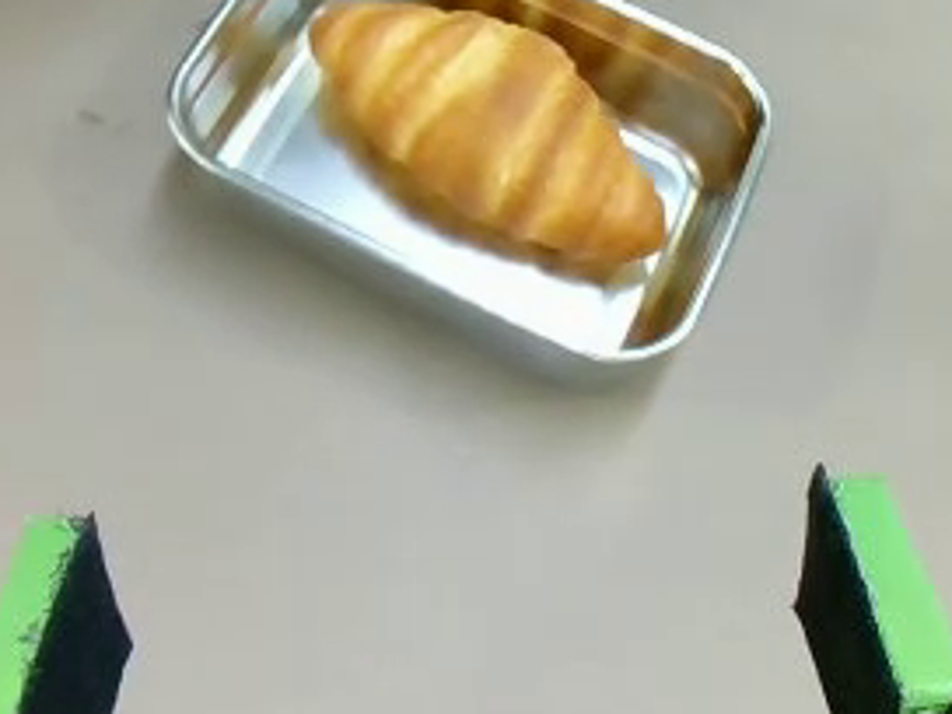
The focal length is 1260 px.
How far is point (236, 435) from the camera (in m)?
0.413
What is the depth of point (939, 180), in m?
0.502
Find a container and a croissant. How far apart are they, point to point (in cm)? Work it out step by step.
Container: at (691, 110), depth ~ 47.1 cm
Croissant: at (474, 110), depth ~ 43.5 cm
Difference across the image ~ 8.3 cm
Depth difference = 47.1 - 43.5 = 3.6 cm
Total distance = sqrt(difference across the image**2 + depth difference**2) = sqrt(8.3**2 + 3.6**2) = 9.0 cm
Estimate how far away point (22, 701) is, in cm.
10.7
